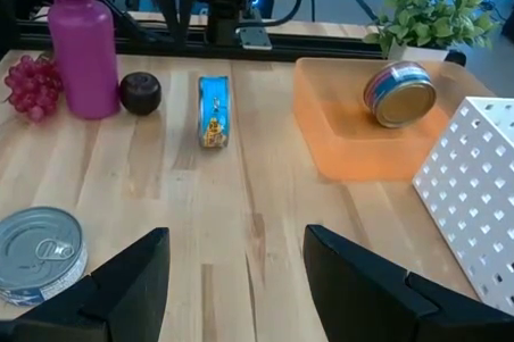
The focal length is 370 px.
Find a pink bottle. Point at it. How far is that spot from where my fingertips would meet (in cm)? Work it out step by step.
Where the fingertips would meet: at (245, 245), depth ≈ 10.9 cm
Pink bottle: at (84, 50), depth ≈ 42.8 cm
Forward = object depth - fingertip depth = 42.8 - 10.9 = 31.9 cm
Right of the fingertips ≈ -15.6 cm
Down from the fingertips ≈ -17.2 cm
Straight-line distance = √(forward² + right² + down²) = √(31.9² + (-15.6)² + (-17.2)²) = 39.5 cm
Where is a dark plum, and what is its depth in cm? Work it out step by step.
Location: (141, 92)
Opposite edges: (139, 72), (139, 115)
Size in pixels = 115 - 72 = 43 px
Real size ≈ 5.7 cm
Depth = focal length · real size / size in pixels = 370 · 5.7 / 43 = 49.0 cm
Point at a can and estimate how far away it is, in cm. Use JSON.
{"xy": [400, 93], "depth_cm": 48.4}
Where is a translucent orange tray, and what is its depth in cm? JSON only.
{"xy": [347, 141], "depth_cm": 39.5}
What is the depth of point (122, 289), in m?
0.068
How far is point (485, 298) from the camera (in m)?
0.333
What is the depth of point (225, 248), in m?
0.366
